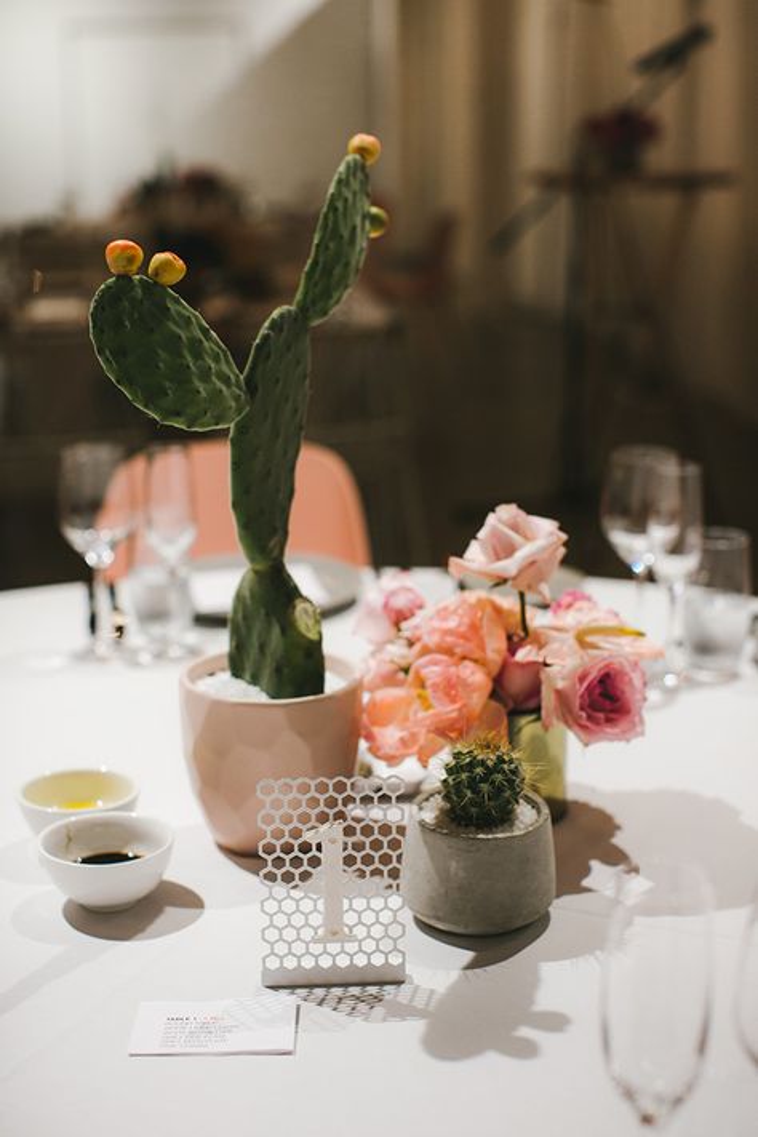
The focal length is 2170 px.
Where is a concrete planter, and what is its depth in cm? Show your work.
Position in the image: (263, 746)
Edge pixels: (191, 779), (360, 699)
Apparent size = √((360 - 191)² + (779 - 699)²) = 187 px
True size ≈ 13.7 cm
Depth = focal length × true size / apparent size = 2170 × 13.7 / 187 = 159.0 cm
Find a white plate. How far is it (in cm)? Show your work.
Position in the image: (303, 570)
Edge pixels: (191, 587), (360, 579)
Apparent size = √((360 - 191)² + (587 - 579)²) = 169 px
True size ≈ 17.7 cm
Depth = focal length × true size / apparent size = 2170 × 17.7 / 169 = 227.3 cm
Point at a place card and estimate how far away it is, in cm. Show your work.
Position in the image: (216, 1027)
Edge pixels: (131, 1032), (295, 1022)
Apparent size = √((295 - 131)² + (1032 - 1022)²) = 164 px
True size ≈ 10.5 cm
Depth = focal length × true size / apparent size = 2170 × 10.5 / 164 = 138.9 cm
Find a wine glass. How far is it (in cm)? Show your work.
Position in the image: (675, 552)
Edge pixels: (670, 688), (678, 462)
Apparent size = √((678 - 670)² + (688 - 462)²) = 226 px
True size ≈ 21.1 cm
Depth = focal length × true size / apparent size = 2170 × 21.1 / 226 = 202.6 cm
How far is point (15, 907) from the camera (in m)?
1.544
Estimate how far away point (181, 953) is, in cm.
147.6
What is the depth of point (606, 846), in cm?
162.0
